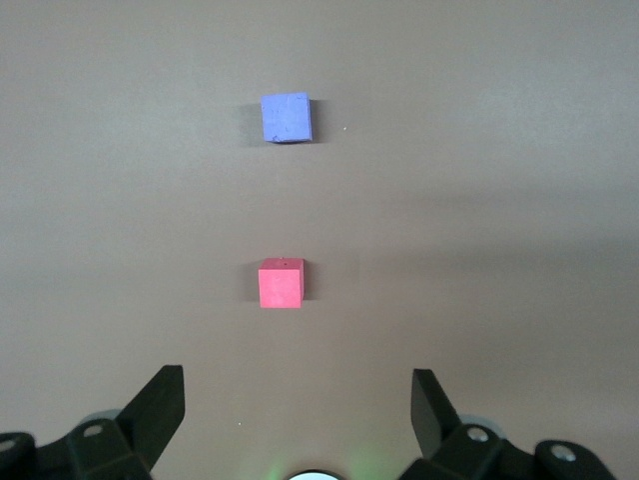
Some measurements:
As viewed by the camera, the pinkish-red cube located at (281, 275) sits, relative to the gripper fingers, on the left.
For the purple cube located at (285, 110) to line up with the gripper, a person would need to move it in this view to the right.
